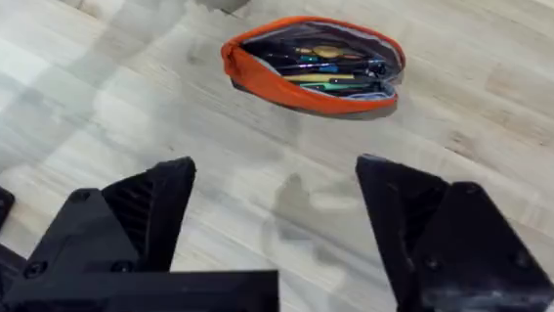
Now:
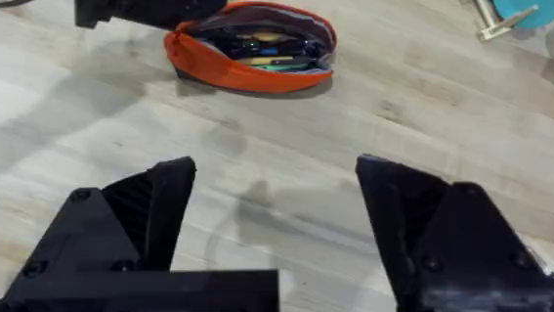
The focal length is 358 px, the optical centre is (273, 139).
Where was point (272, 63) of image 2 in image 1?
[330, 81]
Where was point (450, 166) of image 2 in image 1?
[529, 217]
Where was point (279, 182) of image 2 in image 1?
[321, 204]
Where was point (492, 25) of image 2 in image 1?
out of view
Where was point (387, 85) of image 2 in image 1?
[461, 114]
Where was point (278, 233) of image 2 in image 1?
[318, 260]
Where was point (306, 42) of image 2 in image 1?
[370, 61]
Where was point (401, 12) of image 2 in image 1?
[489, 29]
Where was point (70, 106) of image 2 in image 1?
[130, 106]
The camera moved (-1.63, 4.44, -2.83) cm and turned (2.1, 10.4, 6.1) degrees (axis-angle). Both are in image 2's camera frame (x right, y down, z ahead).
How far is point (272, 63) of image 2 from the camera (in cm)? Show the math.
Match in image 1: (330, 81)
Lens distortion: small
Corrected for the turn = (330, 81) rotated by (-2.1, -10.4, -6.1) degrees = (259, 93)
Disparity in y = 93 - 63 = 30 px
Pixels from centre = 93 - 139 = -46 px
Depth = (focal length × move down - pixels from centre × move ahead) / disparity = (358 × 4.44 - (-46) × (-2.83)) / 30 = (1589.52 - 130.18) / 30 = 1459.34 / 30 = 48.6 cm
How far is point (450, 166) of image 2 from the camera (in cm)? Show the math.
Match in image 1: (529, 217)
Lens distortion: small
Corrected for the turn = (529, 217) rotated by (-2.1, -10.4, -6.1) degrees = (449, 200)
Disparity in y = 200 - 166 = 34 px
Pixels from centre = 200 - 139 = 61 px
Depth = (focal length × move down - pixels from centre × move ahead) / disparity = (358 × 4.44 - 61 × (-2.83)) / 34 = (1589.52 - (-172.63)) / 34 = 1762.15 / 34 = 51.8 cm
